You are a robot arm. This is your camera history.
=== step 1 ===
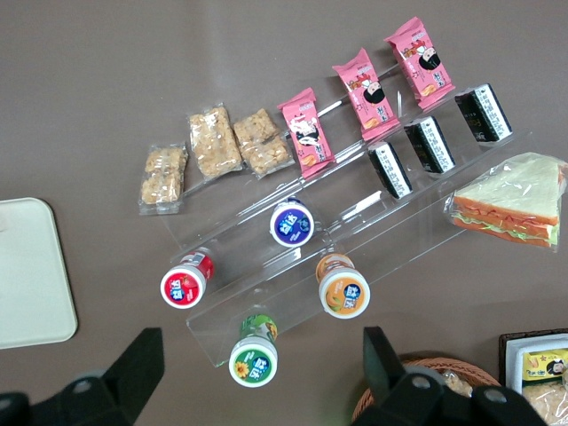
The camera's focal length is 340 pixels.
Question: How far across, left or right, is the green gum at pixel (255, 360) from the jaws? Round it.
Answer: left 1 inch

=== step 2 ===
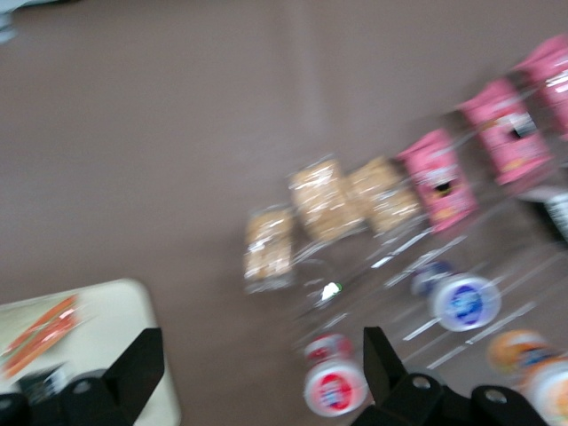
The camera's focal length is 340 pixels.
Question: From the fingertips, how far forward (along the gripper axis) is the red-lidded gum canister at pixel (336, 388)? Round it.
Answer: 7 inches

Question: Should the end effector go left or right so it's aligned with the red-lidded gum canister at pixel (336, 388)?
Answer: right

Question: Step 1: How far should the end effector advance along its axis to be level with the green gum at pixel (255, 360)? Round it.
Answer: 8 inches

